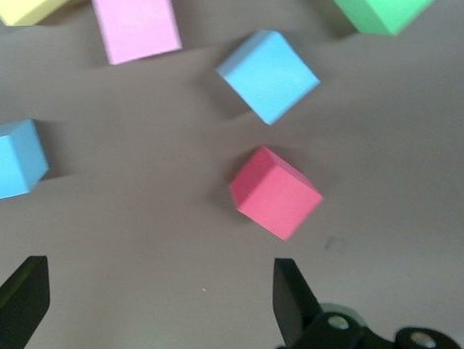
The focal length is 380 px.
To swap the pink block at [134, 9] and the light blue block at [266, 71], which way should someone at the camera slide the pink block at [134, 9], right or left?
right

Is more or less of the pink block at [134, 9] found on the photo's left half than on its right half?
more

